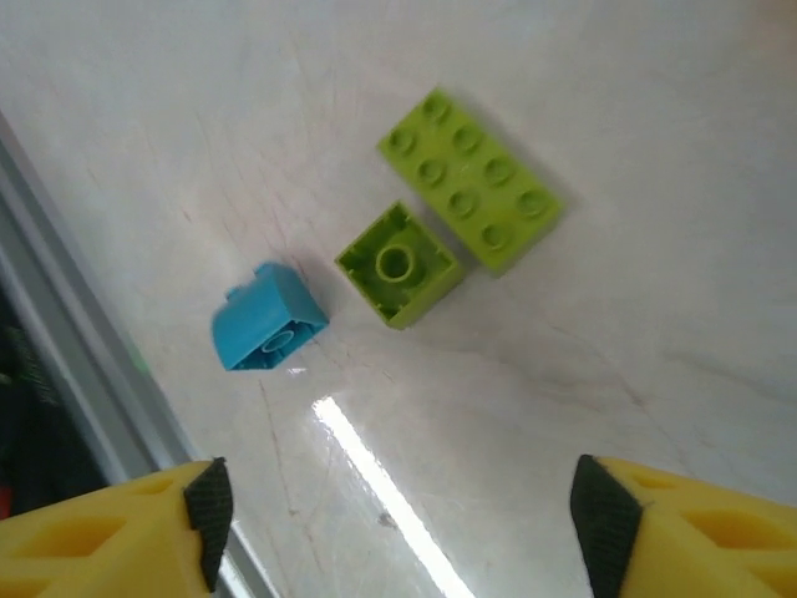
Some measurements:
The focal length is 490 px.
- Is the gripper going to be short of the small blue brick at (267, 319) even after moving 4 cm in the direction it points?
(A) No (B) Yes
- B
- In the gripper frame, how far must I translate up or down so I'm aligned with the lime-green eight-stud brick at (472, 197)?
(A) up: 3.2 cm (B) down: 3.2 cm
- A
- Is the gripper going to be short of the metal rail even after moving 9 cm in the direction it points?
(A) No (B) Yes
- B
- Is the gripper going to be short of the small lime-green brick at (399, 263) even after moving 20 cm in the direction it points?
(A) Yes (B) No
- B
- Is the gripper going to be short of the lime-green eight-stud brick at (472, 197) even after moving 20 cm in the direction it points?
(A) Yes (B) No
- B
